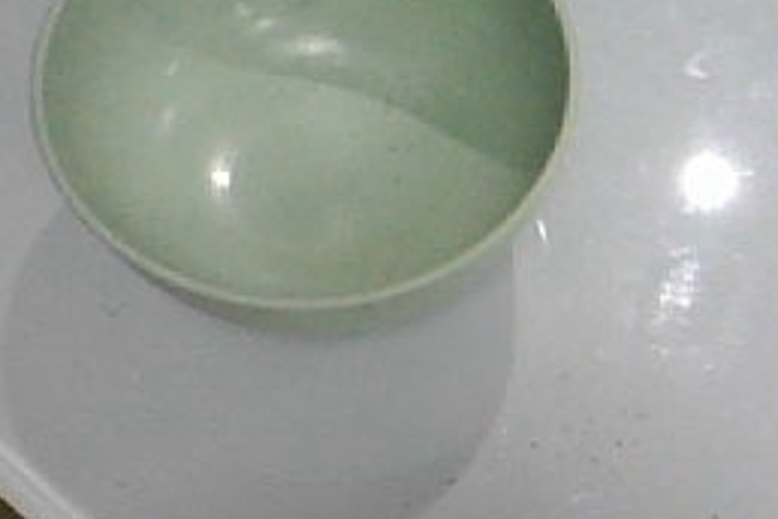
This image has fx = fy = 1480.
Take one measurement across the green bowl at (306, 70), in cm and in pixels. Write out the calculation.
Physical span ≈ 13.1 cm
Opposite edges: (37, 89), (568, 89)
Apparent span = 568 - 37 = 531 px
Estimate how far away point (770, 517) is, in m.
0.39
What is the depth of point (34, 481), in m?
0.39
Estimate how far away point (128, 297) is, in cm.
40.7
